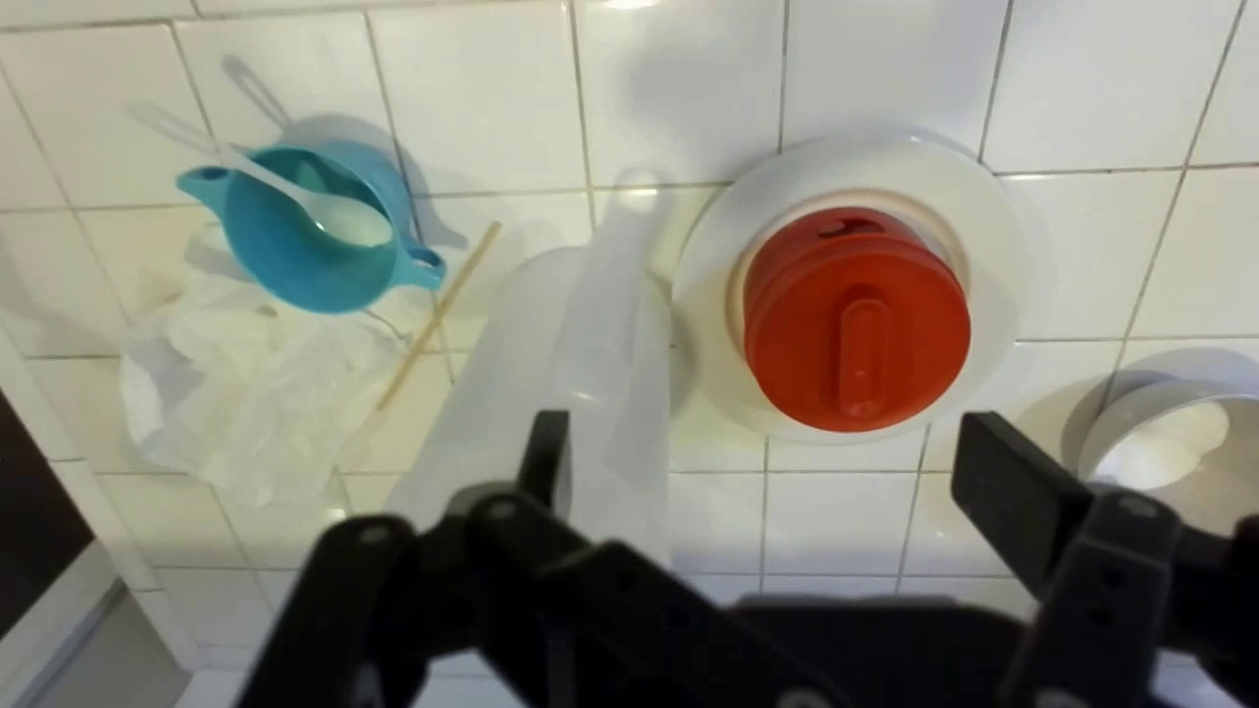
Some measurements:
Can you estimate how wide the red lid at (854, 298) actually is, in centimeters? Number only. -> 11.2
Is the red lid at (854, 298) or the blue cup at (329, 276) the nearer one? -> red lid
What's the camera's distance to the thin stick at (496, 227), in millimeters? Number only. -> 454
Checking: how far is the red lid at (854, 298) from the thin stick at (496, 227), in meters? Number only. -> 0.223
